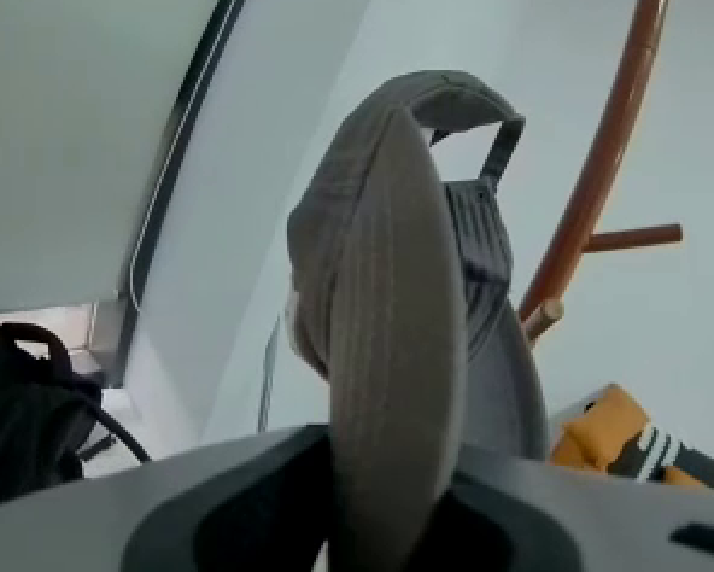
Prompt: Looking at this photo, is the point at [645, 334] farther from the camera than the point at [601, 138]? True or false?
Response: true

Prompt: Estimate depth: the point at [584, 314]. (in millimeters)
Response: 1108

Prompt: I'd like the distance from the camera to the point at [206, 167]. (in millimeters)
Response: 497

